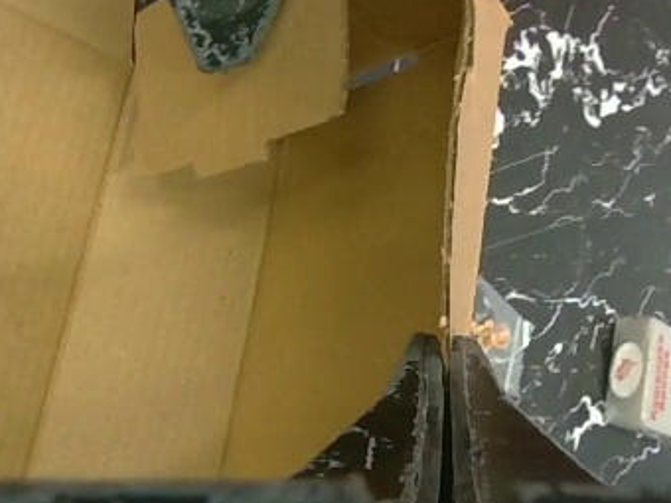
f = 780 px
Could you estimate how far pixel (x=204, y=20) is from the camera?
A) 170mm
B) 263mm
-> A
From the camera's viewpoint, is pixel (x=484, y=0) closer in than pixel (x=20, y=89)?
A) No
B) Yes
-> B
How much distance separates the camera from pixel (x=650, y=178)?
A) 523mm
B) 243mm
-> A
